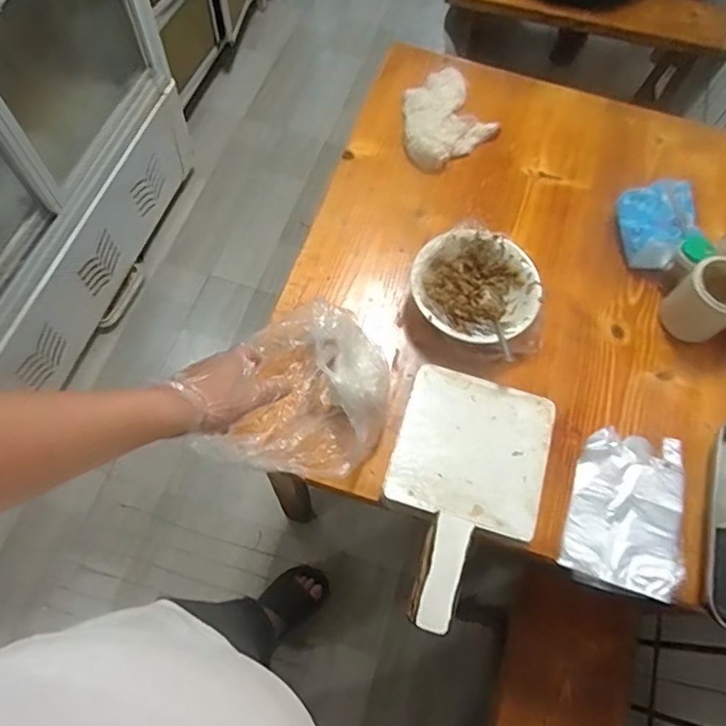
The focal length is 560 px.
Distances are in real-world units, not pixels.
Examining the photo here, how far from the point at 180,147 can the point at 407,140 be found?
1011 millimetres

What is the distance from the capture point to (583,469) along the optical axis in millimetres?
699

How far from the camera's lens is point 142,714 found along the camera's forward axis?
0.260 metres

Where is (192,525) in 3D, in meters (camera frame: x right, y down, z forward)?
(-0.399, 0.381, 1.303)

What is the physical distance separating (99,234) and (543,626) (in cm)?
125.5

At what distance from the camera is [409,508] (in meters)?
0.638

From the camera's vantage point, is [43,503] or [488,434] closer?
[488,434]

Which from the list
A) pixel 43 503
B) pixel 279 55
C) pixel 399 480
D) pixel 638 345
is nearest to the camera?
pixel 399 480

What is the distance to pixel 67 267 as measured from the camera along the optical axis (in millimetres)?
1228

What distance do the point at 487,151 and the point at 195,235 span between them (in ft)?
3.291

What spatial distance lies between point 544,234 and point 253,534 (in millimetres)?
920

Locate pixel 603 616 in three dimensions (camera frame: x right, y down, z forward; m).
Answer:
(0.408, 0.431, 0.945)

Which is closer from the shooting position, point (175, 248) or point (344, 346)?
point (344, 346)

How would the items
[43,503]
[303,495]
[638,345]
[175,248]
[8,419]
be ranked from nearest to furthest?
[8,419] → [638,345] → [303,495] → [43,503] → [175,248]

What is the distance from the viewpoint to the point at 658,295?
2.709 feet

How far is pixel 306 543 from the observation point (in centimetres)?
131.2

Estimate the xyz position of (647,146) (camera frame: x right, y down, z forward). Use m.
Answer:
(0.475, -0.361, 0.934)

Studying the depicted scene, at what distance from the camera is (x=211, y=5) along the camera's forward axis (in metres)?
1.661

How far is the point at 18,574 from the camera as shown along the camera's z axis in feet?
4.058

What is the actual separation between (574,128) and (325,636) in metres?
1.133

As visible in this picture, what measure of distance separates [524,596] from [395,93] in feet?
3.138

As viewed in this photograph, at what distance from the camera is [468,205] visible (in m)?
0.866

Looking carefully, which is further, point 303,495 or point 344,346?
point 303,495
